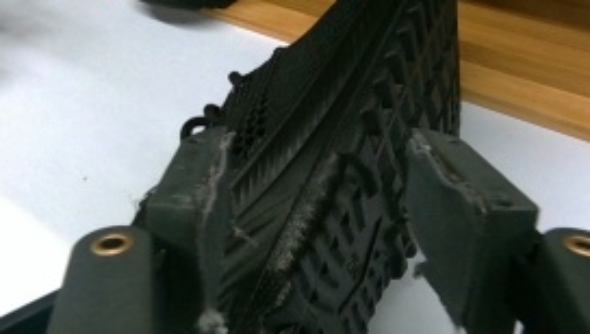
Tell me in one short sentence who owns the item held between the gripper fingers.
The photo can't show who owns it.
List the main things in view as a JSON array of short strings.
["black shoe", "two gripper fingers", "white surface", "wooden strip"]
Find the depth of the sole at <339, 168>. (Unit: centimeters)
12.4 cm
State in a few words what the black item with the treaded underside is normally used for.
Wearing on a foot
How much deeper does the spot at <309, 324> sit in the image than the spot at <172, 283>? (Unit: centimeters)
3.4 cm
Are the camera and the spot at <146, 68> more than 60 cm apart? Return a boolean.
False
Pick the farther one: the spot at <580, 185> or the spot at <330, 220>.
The spot at <580, 185>
